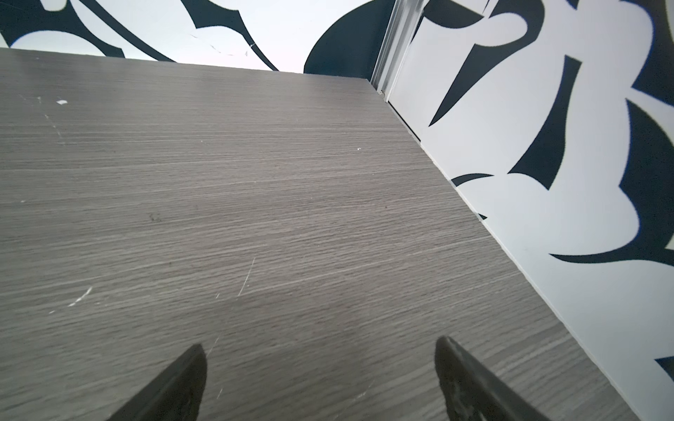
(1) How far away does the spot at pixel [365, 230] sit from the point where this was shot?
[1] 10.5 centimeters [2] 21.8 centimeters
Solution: [2] 21.8 centimeters
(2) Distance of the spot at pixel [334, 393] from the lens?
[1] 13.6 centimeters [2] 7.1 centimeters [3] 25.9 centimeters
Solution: [1] 13.6 centimeters
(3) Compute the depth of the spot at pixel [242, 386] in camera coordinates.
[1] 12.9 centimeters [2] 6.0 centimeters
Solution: [1] 12.9 centimeters
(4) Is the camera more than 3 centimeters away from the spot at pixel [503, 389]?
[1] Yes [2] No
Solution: [1] Yes
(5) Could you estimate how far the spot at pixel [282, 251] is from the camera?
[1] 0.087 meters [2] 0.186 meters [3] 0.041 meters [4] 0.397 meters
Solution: [2] 0.186 meters
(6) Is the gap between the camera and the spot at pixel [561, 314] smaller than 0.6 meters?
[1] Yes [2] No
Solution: [1] Yes
